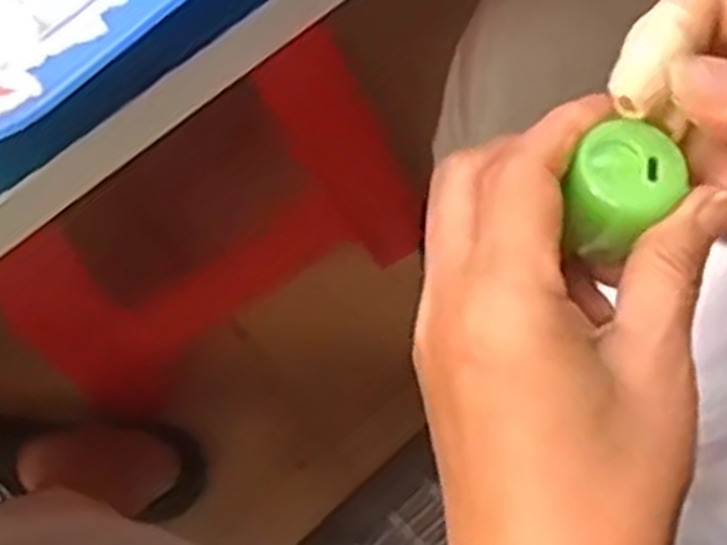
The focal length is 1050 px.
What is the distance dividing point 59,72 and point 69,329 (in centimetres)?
71.3

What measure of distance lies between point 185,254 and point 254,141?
4.70 inches

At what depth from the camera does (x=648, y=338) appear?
0.26 m

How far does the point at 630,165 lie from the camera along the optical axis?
27.0 centimetres

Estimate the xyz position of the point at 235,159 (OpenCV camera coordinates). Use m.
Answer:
(-0.113, -0.103, 0.964)

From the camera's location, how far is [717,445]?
403 millimetres

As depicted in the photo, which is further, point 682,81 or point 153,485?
point 153,485

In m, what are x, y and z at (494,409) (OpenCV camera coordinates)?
(0.030, 0.031, 0.240)

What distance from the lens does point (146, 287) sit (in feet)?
3.12

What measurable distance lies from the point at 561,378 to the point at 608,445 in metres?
0.02

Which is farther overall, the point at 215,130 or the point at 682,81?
the point at 215,130

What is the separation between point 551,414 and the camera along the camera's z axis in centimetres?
23.3

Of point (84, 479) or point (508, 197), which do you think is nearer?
point (508, 197)

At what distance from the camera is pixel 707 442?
1.328 ft

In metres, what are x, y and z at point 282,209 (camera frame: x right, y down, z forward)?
(-0.073, -0.059, 0.986)

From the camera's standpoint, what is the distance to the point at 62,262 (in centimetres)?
91.0

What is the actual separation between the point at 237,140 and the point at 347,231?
0.13 metres

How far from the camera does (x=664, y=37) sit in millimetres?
270

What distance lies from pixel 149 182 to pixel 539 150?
712 millimetres

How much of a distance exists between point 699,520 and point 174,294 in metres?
0.67

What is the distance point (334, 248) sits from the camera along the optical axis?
1008mm
